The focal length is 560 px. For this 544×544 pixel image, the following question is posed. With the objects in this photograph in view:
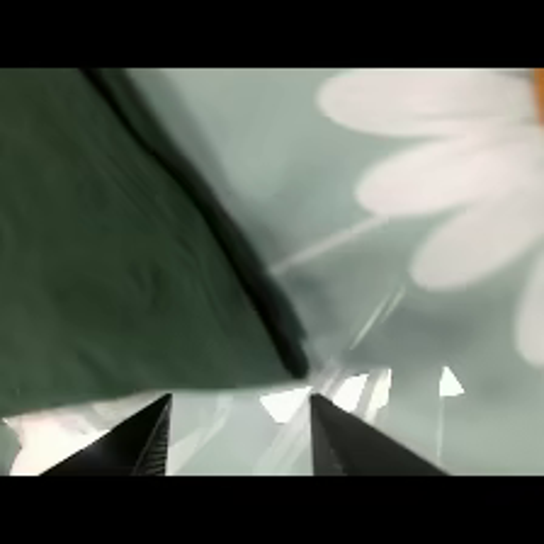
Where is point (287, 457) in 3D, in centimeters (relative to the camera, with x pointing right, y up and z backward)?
(2.1, -6.5, -23.1)

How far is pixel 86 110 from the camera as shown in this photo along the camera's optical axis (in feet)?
0.58

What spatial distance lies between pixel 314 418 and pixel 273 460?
63mm

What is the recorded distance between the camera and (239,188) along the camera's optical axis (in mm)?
162

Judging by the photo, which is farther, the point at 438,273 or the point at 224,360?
the point at 224,360

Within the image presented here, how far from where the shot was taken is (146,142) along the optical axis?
6.71 inches

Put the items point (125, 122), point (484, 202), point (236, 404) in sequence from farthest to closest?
1. point (236, 404)
2. point (125, 122)
3. point (484, 202)

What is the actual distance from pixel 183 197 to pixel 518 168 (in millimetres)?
95

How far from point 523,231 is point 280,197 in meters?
0.06

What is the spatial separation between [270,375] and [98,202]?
8.7cm

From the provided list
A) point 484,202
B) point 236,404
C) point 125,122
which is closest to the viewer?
point 484,202

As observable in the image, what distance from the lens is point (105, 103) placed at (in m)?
0.17

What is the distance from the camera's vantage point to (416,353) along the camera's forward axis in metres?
0.16

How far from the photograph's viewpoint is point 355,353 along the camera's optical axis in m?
0.17

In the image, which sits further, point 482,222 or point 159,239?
point 159,239

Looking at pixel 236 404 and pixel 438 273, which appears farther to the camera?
pixel 236 404

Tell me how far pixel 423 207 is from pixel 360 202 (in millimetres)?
16

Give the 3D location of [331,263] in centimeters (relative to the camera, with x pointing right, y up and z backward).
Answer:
(2.7, 1.1, -15.9)

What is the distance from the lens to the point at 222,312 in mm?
195

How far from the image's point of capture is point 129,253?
0.20 m

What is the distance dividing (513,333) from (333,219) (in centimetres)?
5.4

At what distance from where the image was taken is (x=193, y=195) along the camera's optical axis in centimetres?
17.4

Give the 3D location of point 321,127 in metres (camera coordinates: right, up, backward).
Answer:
(0.021, 0.043, -0.136)
